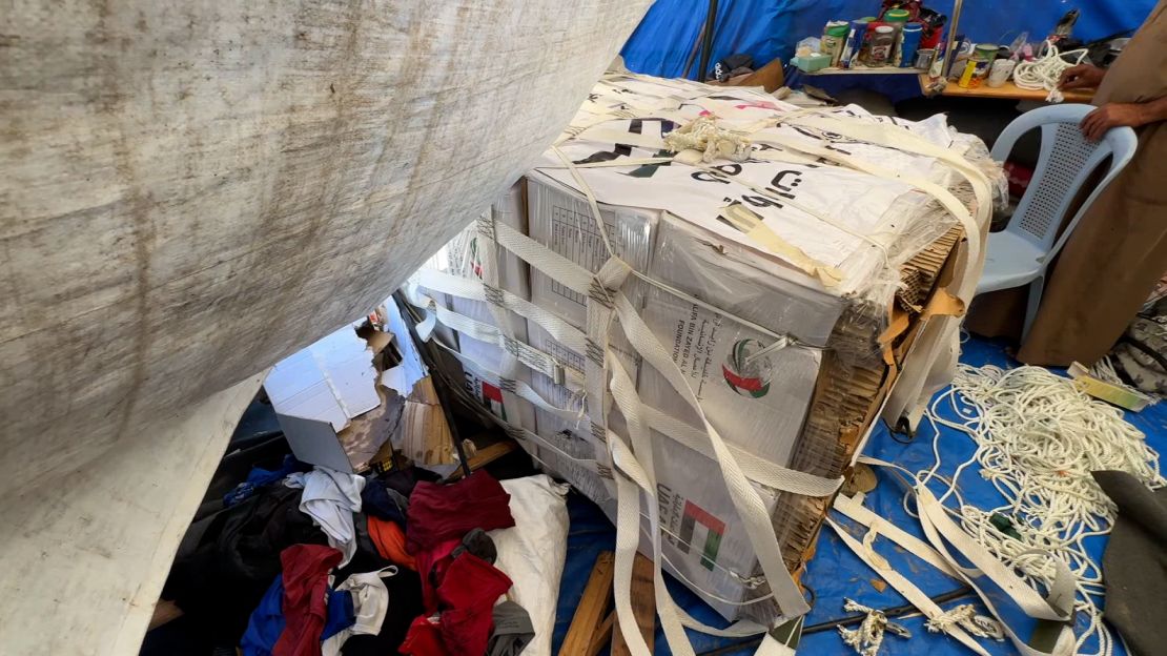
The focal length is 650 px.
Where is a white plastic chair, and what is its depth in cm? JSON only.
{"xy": [1049, 198], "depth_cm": 224.5}
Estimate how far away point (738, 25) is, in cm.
320.9
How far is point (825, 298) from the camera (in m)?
1.02
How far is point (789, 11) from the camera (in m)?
3.12
